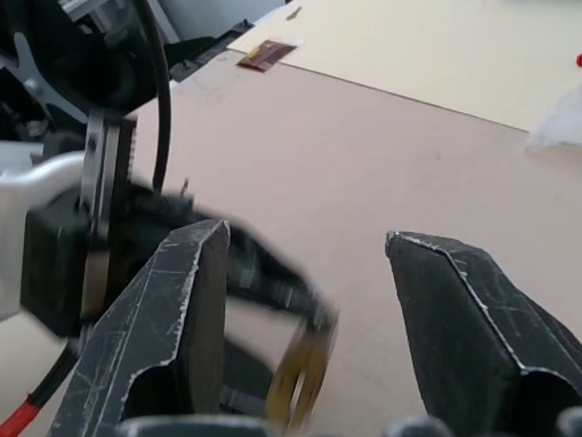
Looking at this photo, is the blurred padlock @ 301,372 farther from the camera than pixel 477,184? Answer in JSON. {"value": false}
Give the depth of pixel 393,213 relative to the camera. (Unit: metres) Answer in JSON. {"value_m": 0.307}
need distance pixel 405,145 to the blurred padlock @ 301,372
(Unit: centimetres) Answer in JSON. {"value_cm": 25.5}
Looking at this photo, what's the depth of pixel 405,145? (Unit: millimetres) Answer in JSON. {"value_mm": 351}
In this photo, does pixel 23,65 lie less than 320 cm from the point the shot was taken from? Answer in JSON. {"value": true}
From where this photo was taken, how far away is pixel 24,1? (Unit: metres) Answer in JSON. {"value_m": 1.316}
